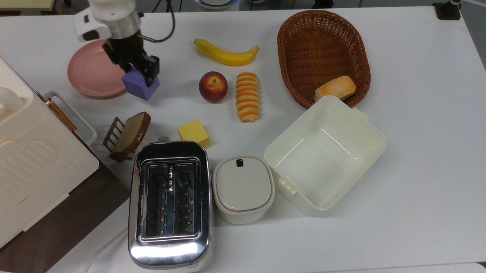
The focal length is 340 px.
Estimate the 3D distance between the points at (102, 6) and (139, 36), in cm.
11.6
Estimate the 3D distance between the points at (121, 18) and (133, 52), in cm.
9.8
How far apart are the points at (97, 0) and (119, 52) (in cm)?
13.6
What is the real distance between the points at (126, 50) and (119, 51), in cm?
1.7
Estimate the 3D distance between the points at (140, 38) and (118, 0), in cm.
11.9
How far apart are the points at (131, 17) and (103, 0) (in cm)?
6.6
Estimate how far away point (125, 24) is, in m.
0.67
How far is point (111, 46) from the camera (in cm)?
72.3
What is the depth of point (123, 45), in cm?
71.5
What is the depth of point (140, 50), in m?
0.75
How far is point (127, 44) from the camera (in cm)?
71.6
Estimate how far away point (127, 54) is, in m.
0.74
